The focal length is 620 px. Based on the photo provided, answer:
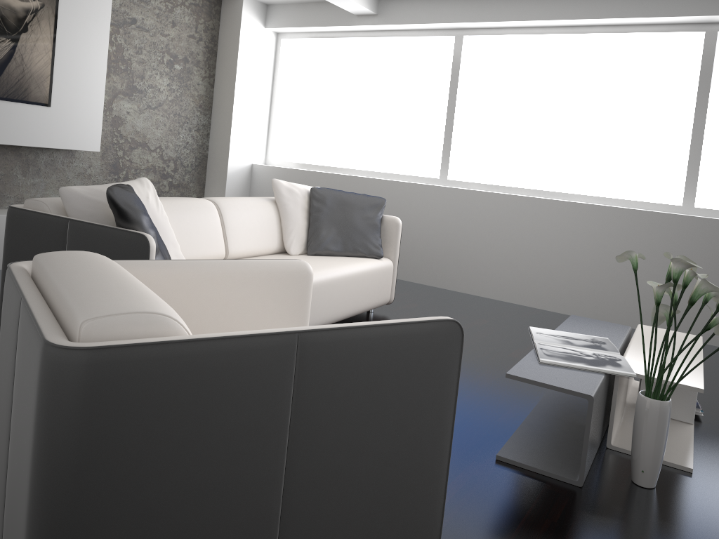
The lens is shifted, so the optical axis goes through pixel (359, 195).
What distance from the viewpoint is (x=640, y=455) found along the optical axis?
211 centimetres

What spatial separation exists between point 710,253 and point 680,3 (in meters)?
1.77

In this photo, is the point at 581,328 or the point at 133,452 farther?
the point at 581,328

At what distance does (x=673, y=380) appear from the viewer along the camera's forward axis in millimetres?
2082

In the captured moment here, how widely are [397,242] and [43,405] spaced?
10.8ft

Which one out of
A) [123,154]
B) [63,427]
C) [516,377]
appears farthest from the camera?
[123,154]

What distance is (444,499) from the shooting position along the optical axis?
1513mm

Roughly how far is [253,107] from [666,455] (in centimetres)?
494

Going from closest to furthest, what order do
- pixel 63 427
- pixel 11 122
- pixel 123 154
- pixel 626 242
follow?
pixel 63 427, pixel 11 122, pixel 626 242, pixel 123 154

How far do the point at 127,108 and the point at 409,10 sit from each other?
2.61m

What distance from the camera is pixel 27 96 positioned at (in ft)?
14.1

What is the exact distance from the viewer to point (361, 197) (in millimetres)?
4238

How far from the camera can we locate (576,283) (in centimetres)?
473

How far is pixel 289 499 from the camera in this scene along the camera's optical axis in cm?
125

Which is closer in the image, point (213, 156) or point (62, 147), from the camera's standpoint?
point (62, 147)

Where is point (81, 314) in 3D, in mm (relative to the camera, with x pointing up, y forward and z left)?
(-207, 1080, 485)

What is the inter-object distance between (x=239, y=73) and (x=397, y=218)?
8.97 feet

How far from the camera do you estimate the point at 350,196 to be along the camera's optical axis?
166 inches

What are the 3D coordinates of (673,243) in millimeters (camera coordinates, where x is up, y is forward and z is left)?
(-345, 4393, -2228)

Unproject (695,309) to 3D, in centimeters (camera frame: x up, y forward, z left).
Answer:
(-80, 432, -235)

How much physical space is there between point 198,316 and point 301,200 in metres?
2.28

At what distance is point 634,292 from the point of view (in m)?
4.52

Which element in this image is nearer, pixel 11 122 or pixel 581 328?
pixel 581 328
